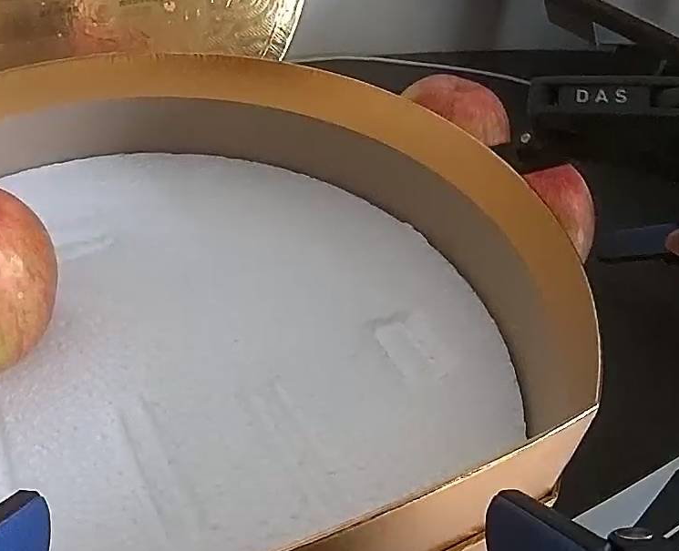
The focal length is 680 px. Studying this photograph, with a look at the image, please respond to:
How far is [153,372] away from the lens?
0.878 ft

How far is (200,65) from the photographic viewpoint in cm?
37.6

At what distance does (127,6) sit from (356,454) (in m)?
0.305

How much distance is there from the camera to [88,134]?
38.2cm

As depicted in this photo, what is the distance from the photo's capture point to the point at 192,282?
1.028 ft

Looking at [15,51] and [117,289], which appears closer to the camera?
[117,289]

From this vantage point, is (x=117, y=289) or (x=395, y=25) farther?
(x=395, y=25)

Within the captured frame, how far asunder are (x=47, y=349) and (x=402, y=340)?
0.508ft

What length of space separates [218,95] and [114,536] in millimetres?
261

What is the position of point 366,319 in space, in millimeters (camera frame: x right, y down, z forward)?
(12, 20, 307)

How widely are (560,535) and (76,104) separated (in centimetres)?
35.7

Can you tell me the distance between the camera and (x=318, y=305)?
311 mm

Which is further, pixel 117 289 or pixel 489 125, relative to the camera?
pixel 489 125

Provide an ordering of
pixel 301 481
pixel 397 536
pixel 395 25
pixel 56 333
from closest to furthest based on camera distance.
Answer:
pixel 397 536, pixel 301 481, pixel 56 333, pixel 395 25

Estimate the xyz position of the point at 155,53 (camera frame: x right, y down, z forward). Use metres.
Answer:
(-0.113, -0.142, 0.402)

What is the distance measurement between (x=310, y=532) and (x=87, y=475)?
8.3 centimetres

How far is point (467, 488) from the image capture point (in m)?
0.167

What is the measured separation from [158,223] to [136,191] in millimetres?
35

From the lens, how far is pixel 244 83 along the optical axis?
37.8 cm

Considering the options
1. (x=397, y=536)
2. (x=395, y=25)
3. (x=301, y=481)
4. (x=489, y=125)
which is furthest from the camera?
(x=395, y=25)

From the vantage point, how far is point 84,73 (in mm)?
364

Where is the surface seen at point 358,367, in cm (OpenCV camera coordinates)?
(0.8, 3.9, 28.4)

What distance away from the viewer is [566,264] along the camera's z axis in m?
0.250
